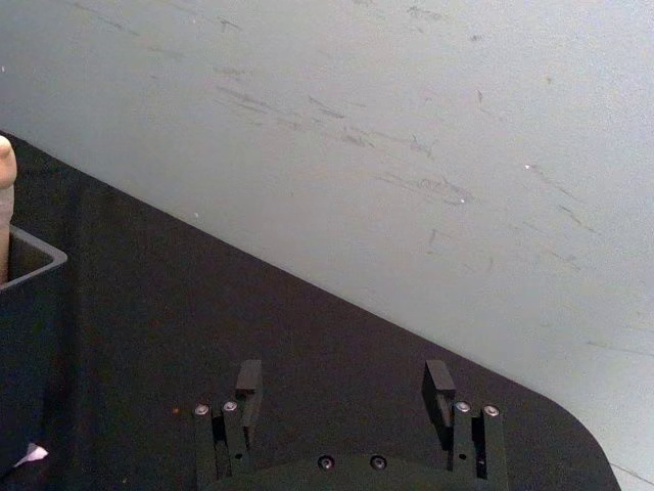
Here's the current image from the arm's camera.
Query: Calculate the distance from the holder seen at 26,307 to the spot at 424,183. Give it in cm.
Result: 32.7 cm
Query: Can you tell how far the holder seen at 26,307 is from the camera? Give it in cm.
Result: 15.8 cm
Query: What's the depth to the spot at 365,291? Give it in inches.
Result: 17.6 in
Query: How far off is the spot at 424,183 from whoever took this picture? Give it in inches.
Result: 15.3 in
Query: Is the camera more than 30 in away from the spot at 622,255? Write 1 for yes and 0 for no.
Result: 0
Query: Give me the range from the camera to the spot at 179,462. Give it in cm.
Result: 24.2 cm
